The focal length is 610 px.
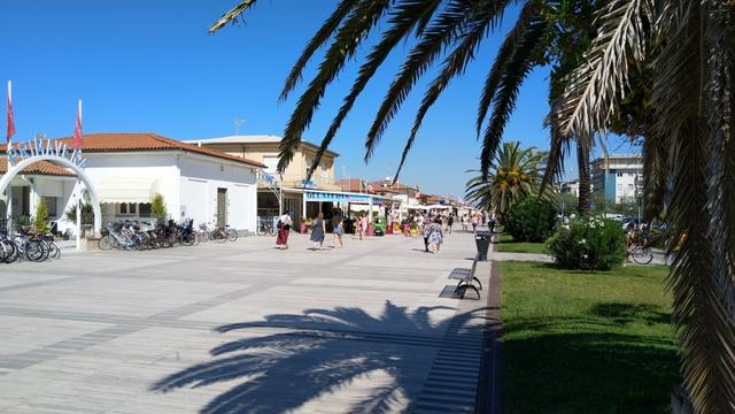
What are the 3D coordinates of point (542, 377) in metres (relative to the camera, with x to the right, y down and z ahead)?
(1.70, 1.65, 5.89)

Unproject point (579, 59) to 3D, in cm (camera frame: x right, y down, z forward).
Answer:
(132, -92, 379)

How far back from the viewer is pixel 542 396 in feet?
17.6

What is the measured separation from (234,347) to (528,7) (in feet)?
16.3

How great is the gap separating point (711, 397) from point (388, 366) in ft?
15.4

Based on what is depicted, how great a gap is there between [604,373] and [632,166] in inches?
122

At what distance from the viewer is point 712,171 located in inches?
81.7

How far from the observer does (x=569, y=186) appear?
17.7ft

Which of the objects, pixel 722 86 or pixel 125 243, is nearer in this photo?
pixel 722 86

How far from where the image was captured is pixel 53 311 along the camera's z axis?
9469 millimetres

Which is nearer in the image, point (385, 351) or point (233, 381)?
point (233, 381)

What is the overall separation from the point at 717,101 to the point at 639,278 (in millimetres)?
14544

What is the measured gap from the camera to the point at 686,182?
2.15 m

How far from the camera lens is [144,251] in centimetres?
2286

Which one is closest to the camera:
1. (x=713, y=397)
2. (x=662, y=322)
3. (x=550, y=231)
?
(x=713, y=397)

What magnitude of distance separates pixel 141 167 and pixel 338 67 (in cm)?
2578

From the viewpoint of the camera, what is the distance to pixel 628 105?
3879 millimetres

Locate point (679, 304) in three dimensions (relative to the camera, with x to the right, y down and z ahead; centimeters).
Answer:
(111, 35, 216)

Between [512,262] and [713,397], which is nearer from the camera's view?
[713,397]

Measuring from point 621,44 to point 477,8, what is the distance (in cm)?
249

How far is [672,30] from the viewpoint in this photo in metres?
2.30

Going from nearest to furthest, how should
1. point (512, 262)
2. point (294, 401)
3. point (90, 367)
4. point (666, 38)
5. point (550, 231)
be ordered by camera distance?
1. point (666, 38)
2. point (294, 401)
3. point (90, 367)
4. point (512, 262)
5. point (550, 231)

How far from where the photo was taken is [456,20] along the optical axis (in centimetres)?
491
